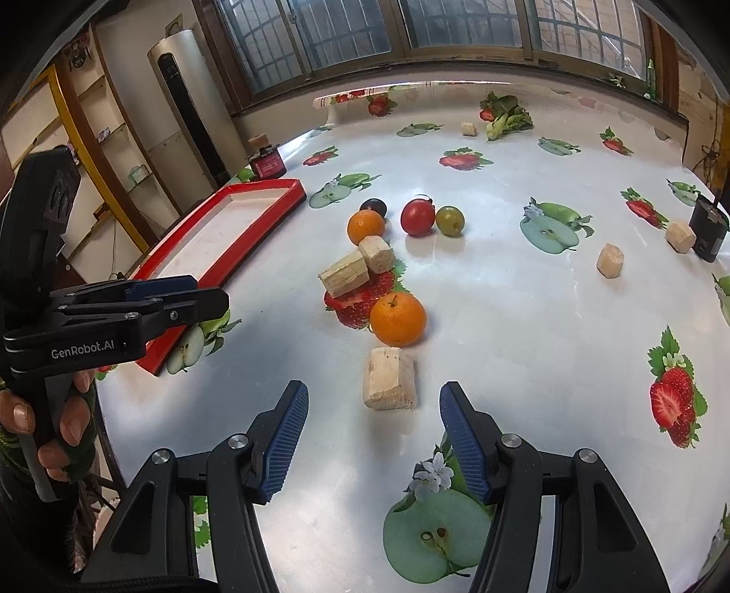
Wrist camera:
farther of the red-rimmed white tray located at (204,250) and the orange located at (399,314): The red-rimmed white tray
the orange located at (399,314) grasp width: 34 mm
